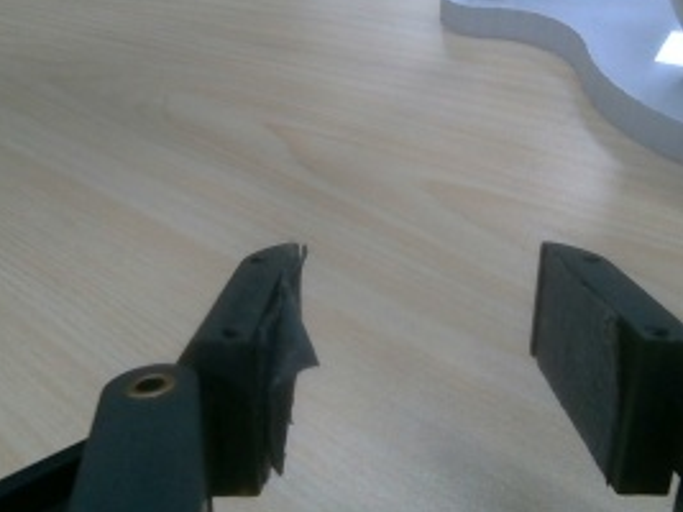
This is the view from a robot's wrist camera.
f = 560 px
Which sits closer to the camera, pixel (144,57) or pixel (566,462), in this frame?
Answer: pixel (566,462)
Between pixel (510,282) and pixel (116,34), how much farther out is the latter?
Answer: Pixel (116,34) is 19.7cm farther back.
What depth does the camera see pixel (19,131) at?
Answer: About 28.5cm.
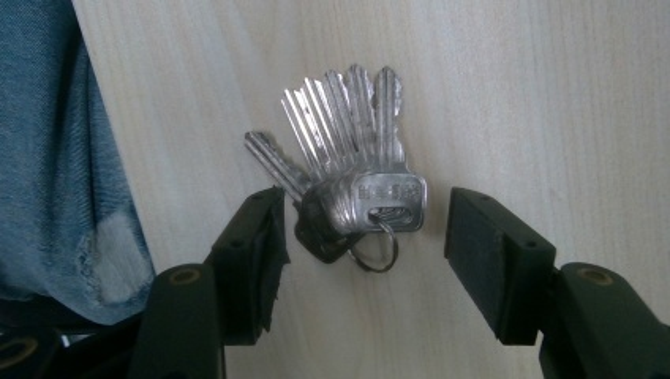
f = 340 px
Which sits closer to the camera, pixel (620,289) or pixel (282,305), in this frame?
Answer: pixel (620,289)
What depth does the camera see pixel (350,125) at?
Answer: About 11.4cm.
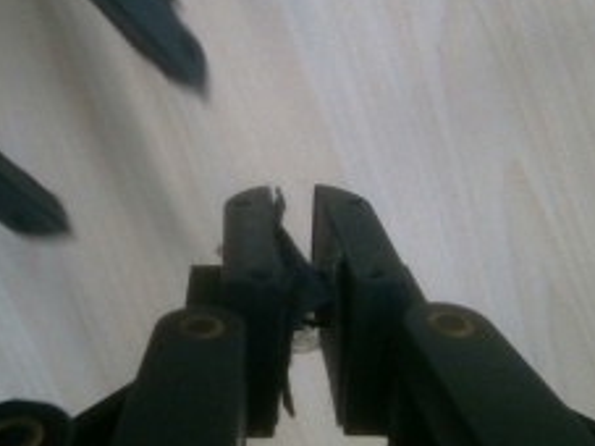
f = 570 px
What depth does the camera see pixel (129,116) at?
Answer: About 21.8cm.
